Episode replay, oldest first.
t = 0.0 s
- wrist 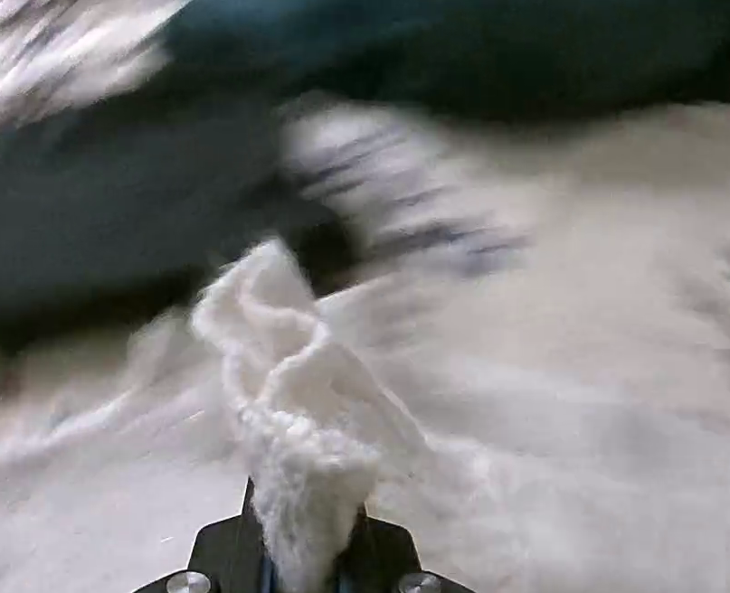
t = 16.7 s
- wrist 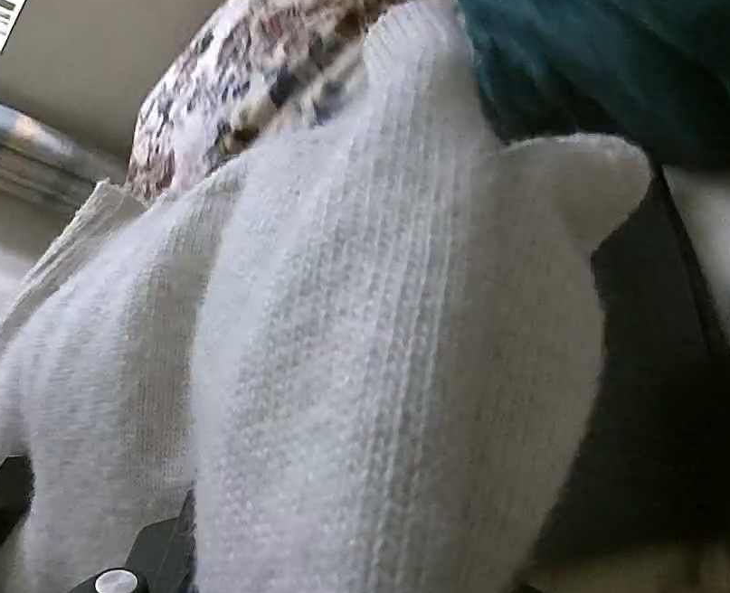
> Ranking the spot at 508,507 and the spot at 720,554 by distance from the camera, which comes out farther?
spot at 720,554
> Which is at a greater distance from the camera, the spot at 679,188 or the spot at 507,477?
spot at 679,188
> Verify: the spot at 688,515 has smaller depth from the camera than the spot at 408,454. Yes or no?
no
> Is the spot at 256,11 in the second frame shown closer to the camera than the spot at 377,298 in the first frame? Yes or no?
no
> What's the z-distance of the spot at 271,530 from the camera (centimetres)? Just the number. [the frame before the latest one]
8.2
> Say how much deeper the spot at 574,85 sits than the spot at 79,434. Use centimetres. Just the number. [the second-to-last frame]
9.4
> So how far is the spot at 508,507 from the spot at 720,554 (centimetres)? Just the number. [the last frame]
11.9
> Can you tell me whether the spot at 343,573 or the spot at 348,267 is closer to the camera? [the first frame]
spot at 343,573
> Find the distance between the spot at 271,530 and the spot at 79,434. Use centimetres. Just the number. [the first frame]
12.3
